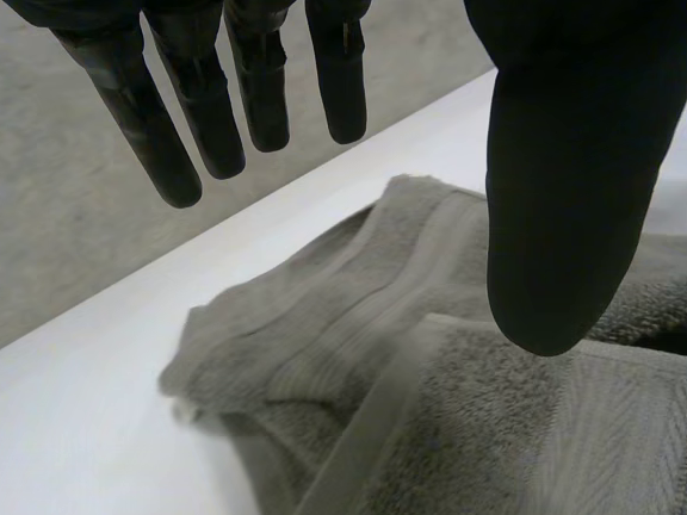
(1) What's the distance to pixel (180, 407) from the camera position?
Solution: It's about 0.357 m away.
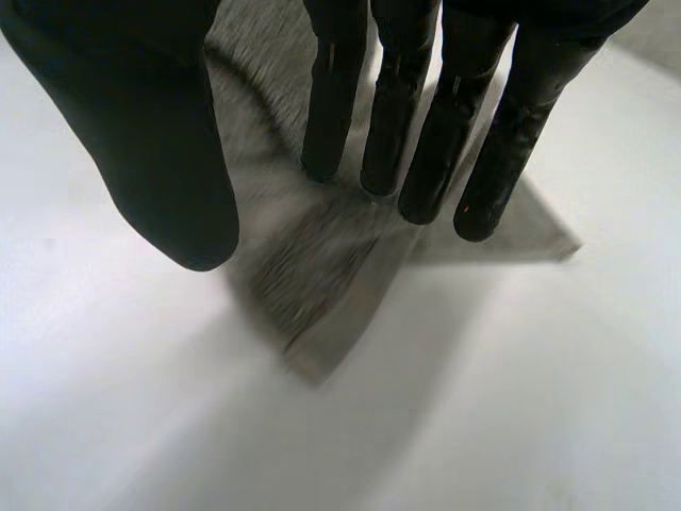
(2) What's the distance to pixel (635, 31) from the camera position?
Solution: It's about 0.579 m away.
